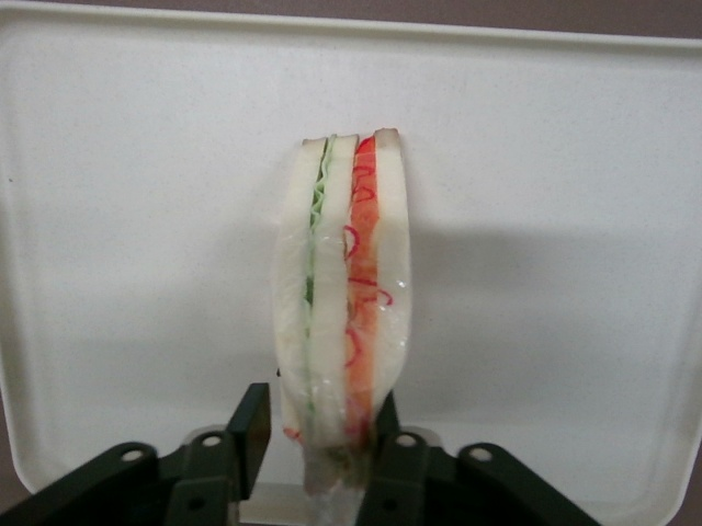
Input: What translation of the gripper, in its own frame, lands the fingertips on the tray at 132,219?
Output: It's 10.1cm left, 6.8cm up and 6.6cm forward in the gripper's frame.
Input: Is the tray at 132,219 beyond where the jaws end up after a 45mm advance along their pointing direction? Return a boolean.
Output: True
